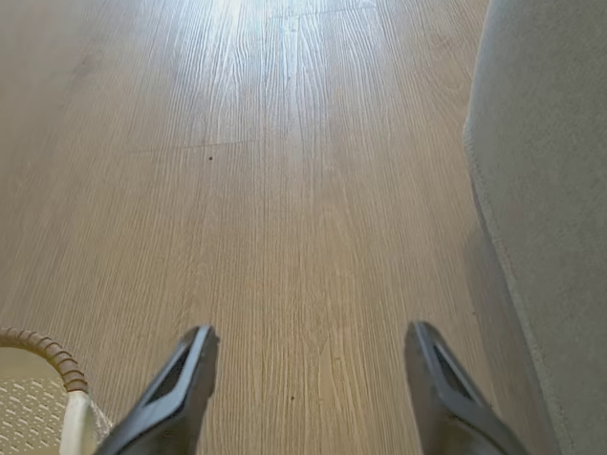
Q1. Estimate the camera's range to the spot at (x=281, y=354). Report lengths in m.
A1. 0.414 metres

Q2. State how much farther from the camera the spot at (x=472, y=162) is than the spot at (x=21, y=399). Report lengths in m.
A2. 0.063 metres

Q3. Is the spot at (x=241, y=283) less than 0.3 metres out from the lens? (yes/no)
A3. no

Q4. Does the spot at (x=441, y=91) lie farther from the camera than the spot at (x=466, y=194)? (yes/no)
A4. yes

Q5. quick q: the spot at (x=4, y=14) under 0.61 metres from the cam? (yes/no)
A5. no

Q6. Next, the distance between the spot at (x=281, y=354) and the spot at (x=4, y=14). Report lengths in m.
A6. 0.908 metres

